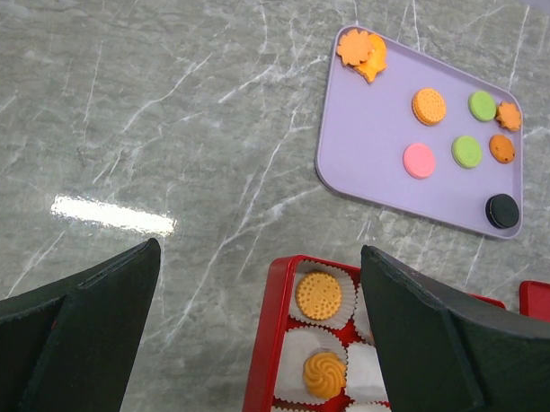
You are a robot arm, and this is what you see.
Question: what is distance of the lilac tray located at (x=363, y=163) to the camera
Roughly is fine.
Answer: The picture puts the lilac tray located at (x=363, y=163) at a depth of 418 mm.

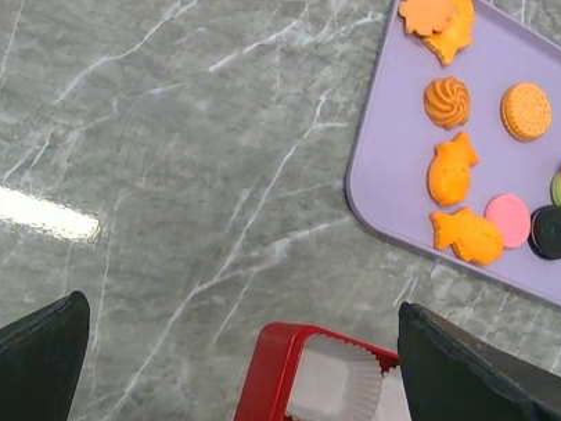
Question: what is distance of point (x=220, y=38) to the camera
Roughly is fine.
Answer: The picture puts point (x=220, y=38) at a depth of 382 mm.

